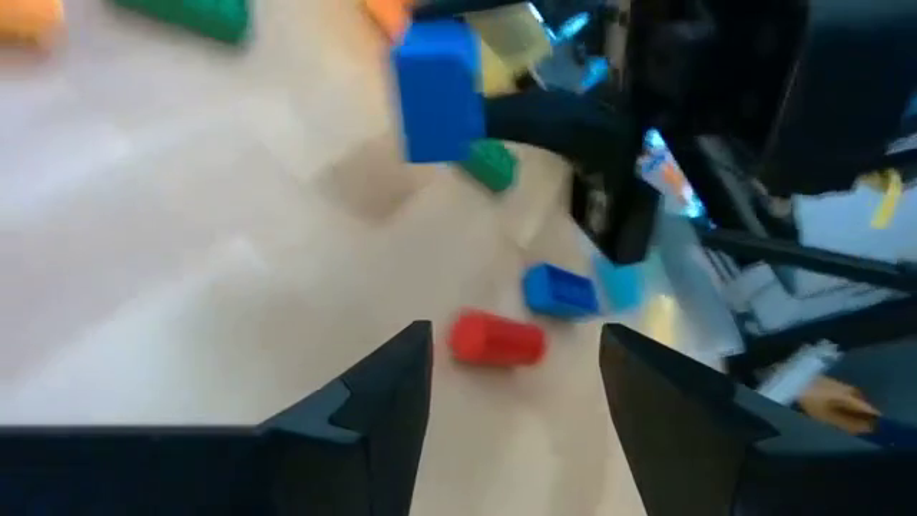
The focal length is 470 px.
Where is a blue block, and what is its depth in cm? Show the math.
Position in the image: (434, 56)
Edges: (400, 94), (474, 89)
Size in the image = sqrt((474 - 400)^2 + (94 - 89)^2) = 74 px
True size: about 2.3 cm
Depth = focal length * true size / size in the image = 470 * 2.3 / 74 = 14.6 cm
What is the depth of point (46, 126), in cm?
18.2
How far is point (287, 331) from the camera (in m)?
0.215
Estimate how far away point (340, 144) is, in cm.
28.6
